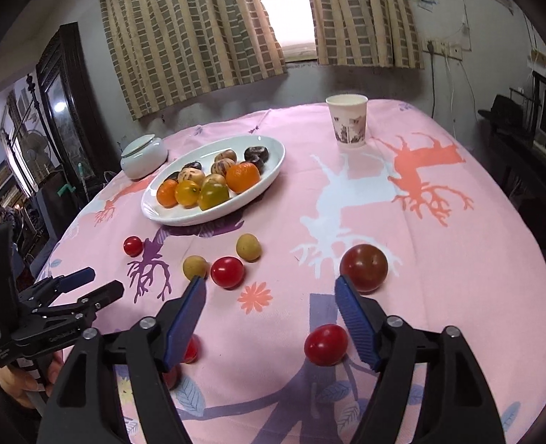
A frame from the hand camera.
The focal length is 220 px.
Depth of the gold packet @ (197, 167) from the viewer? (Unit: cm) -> I can't tell, because I don't see any gold packet.
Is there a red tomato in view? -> yep
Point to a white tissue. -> I can't tell, because I don't see any white tissue.
